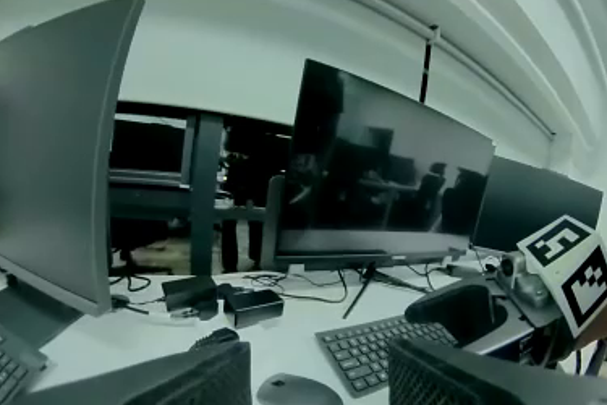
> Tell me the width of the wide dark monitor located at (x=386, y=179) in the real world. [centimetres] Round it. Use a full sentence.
Width-wise, the wide dark monitor located at (x=386, y=179) comes in at 36 cm.
